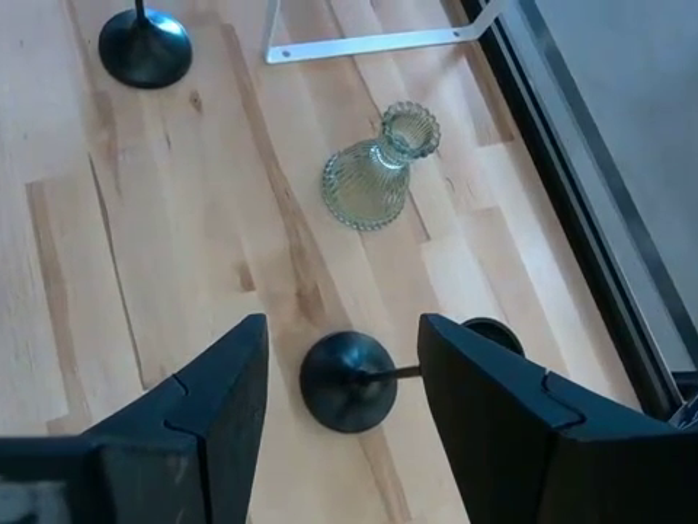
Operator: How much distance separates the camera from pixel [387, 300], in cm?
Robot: 35.7
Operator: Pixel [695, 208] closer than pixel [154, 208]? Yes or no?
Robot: No
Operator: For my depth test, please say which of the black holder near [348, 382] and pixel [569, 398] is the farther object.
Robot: black holder near [348, 382]
